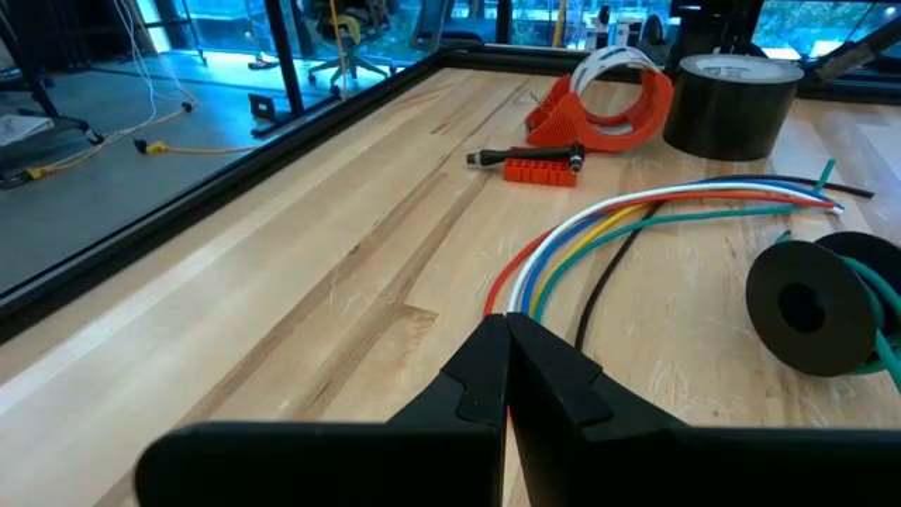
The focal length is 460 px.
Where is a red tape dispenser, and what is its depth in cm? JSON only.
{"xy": [561, 126], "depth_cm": 43.9}
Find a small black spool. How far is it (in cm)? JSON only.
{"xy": [811, 311], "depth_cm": 22.4}
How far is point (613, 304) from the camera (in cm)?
28.1
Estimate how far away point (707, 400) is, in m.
0.223
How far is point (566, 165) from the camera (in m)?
0.406
